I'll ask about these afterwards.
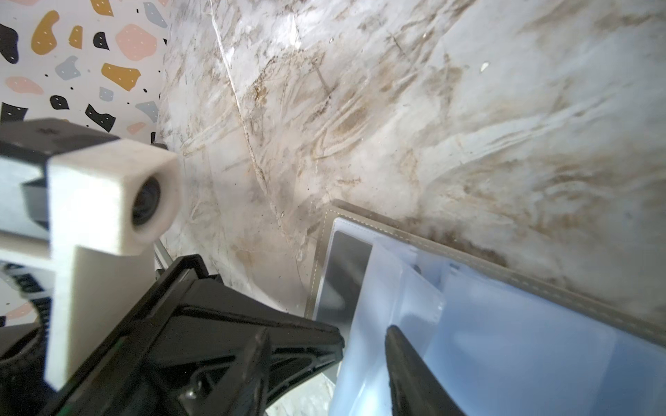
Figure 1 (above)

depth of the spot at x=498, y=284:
9.6 centimeters
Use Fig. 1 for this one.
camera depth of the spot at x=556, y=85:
9.0 centimeters
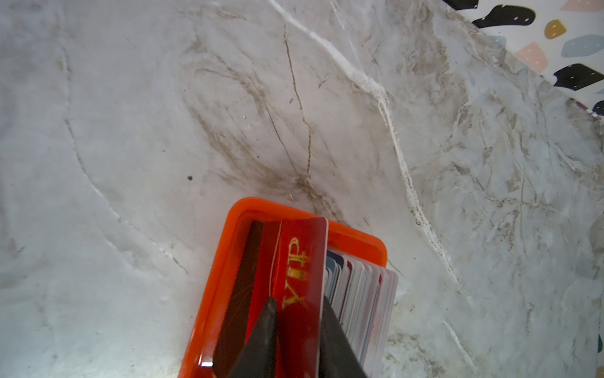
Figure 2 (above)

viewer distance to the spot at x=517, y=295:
23.1 centimeters
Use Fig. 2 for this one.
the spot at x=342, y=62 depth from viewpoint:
16.7 centimeters
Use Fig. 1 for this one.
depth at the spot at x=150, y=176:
8.2 centimeters
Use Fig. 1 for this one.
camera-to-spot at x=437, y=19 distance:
11.9 centimeters
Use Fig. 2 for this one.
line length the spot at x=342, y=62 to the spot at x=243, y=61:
7.8 centimeters
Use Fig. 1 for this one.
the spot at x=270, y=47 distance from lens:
21.1 centimeters
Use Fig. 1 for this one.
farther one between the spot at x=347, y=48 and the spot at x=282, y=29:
The spot at x=282, y=29
